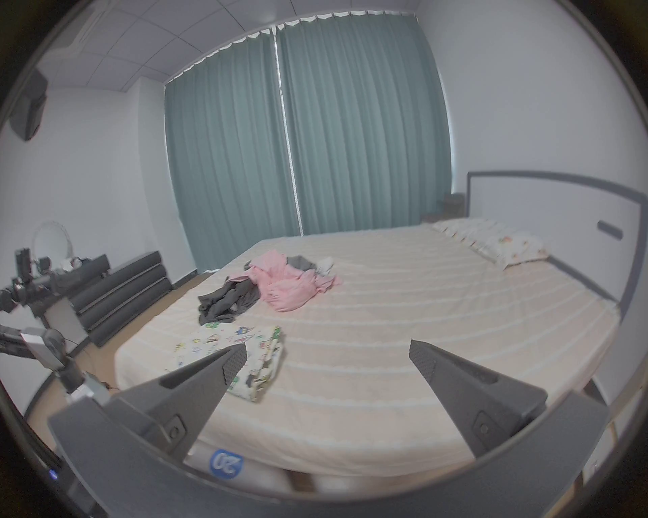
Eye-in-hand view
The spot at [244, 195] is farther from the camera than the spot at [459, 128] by 64.1 cm.
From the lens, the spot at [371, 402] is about 26.3 cm away.
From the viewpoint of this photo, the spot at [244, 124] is 147.2 cm away.
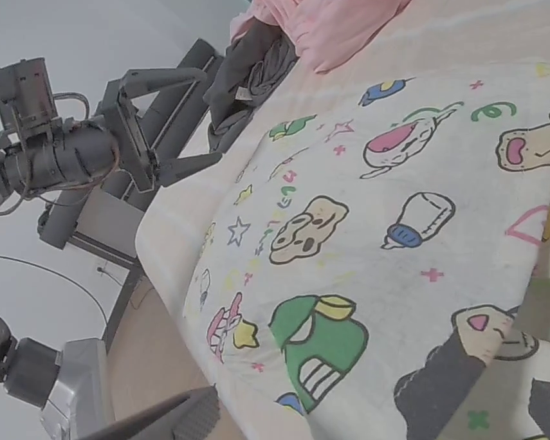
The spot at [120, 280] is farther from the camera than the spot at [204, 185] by 187.8 cm.
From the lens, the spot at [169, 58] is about 219.8 cm away.
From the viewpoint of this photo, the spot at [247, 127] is 54.5 cm away.
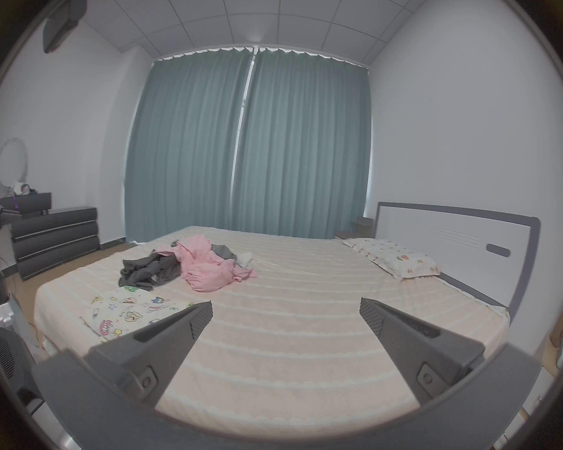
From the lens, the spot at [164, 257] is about 55.8 cm away.
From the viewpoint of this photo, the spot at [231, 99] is 156.2 cm away.
